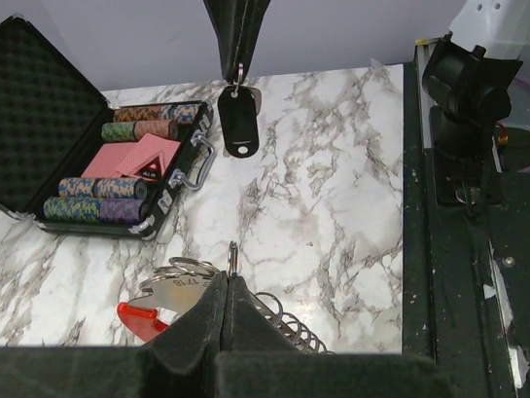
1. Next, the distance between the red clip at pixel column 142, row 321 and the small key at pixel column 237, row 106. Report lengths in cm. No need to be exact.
13 centimetres
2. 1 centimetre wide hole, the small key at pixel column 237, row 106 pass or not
no
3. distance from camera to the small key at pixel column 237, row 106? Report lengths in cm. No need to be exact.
22 centimetres
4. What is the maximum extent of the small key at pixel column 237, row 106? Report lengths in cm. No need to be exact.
4 centimetres
